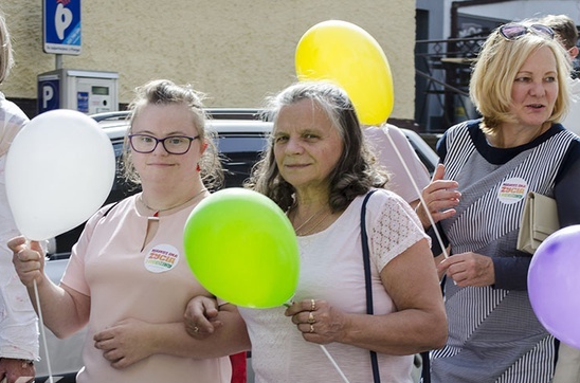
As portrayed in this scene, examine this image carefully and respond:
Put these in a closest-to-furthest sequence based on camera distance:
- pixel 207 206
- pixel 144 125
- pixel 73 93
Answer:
pixel 207 206 < pixel 144 125 < pixel 73 93

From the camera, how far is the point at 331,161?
276cm

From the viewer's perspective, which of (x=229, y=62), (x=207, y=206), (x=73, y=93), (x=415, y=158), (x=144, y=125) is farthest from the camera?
(x=229, y=62)

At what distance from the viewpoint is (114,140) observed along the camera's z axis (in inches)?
187

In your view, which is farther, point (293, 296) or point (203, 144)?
point (203, 144)

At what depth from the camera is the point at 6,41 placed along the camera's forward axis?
12.2 ft

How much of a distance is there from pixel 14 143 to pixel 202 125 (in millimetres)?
596

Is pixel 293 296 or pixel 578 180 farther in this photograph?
pixel 578 180

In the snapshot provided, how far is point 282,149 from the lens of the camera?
278 centimetres

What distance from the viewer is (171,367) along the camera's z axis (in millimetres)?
2900

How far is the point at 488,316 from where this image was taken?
3.40 meters

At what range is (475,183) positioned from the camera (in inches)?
136

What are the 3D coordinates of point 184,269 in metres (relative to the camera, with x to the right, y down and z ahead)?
(-0.30, 0.22, 2.91)

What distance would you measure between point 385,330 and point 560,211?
1006 millimetres

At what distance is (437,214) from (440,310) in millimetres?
739

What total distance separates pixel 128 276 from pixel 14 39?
6076 mm

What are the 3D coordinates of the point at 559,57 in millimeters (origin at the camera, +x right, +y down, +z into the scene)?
(916, -455, 3477)

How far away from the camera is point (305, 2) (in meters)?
10.5

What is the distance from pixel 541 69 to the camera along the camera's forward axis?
11.3ft

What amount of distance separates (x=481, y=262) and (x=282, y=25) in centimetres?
738

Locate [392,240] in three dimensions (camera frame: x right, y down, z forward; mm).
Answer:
(264, 127, 2634)

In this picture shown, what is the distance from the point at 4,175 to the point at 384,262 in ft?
4.59
